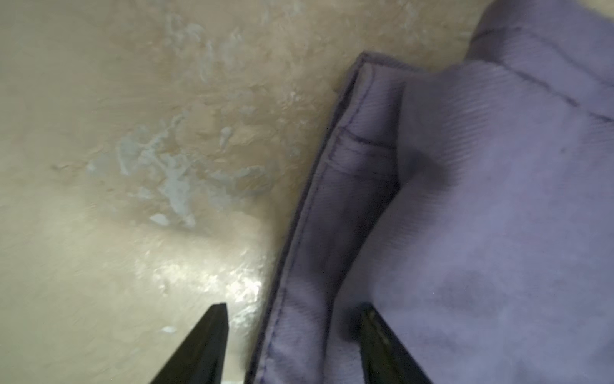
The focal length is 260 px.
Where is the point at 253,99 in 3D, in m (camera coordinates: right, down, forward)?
(-0.023, -0.038, 0.109)

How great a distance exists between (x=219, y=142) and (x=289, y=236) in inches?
1.95

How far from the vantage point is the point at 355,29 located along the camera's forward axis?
0.354ft

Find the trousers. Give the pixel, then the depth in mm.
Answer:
[496, 189], 89 mm

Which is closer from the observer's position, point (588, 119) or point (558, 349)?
point (588, 119)

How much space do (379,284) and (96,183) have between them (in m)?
0.122

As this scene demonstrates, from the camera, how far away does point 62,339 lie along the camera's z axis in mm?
122

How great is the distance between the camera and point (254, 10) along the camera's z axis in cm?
10.1

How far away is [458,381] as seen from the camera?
114mm

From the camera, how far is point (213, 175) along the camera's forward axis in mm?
114

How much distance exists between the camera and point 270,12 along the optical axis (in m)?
0.102

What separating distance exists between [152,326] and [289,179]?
0.311 feet

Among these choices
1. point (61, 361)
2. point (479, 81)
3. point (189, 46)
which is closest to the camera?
point (479, 81)

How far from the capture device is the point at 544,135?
0.090 meters

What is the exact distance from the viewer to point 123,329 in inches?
4.93

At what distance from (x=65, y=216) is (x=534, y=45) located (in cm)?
18.8

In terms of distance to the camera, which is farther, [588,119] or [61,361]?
[61,361]

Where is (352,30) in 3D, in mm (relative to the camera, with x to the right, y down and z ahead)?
(19, -65, 108)
